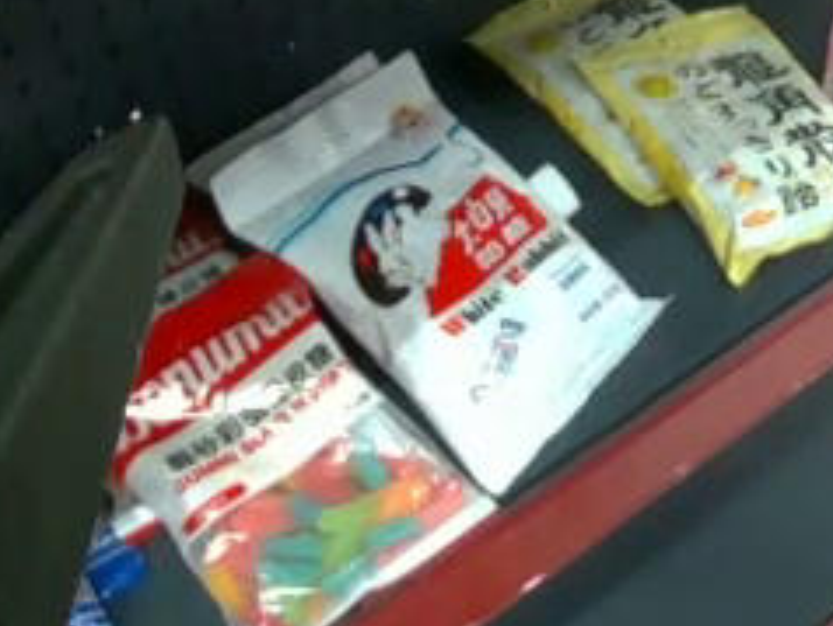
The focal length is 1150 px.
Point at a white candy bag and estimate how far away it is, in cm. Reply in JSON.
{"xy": [481, 299], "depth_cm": 56.2}
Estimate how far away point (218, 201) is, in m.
0.567
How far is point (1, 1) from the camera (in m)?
0.546
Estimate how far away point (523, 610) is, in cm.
87.7
